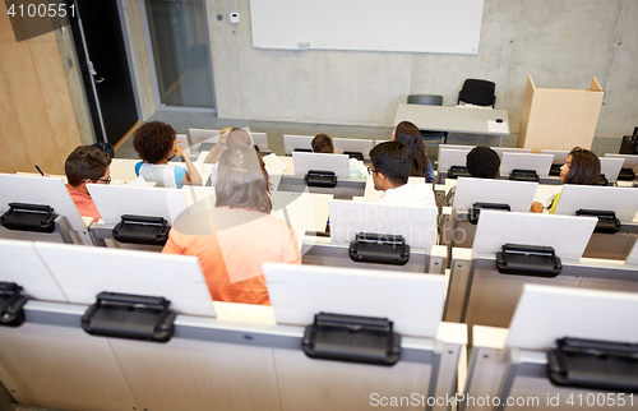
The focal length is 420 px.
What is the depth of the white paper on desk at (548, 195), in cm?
299.5
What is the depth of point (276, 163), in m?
3.488
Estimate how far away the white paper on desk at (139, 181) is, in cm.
233.9
